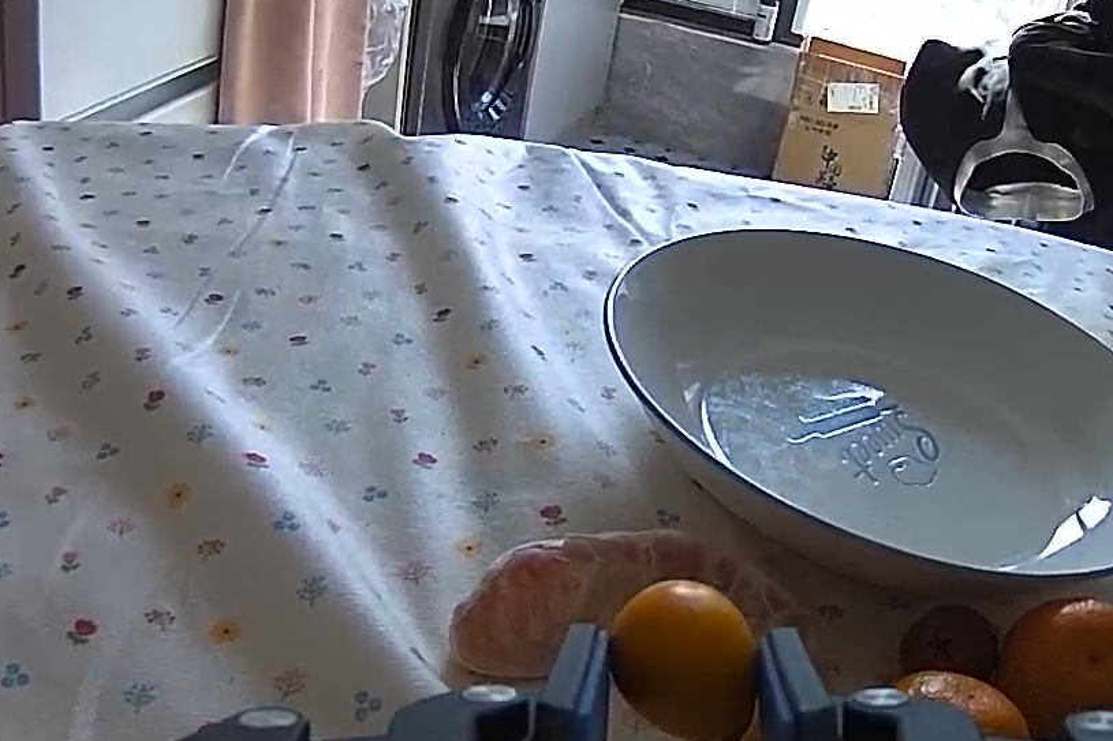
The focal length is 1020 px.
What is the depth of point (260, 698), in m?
0.211
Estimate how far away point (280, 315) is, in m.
0.350
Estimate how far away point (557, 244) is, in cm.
44.4
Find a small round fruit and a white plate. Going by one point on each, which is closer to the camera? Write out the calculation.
Small round fruit: pixel (682, 643), depth ≈ 14.3 cm
White plate: pixel (886, 408), depth ≈ 37.1 cm
Depths: 14.3 < 37.1
Closer to the camera: small round fruit
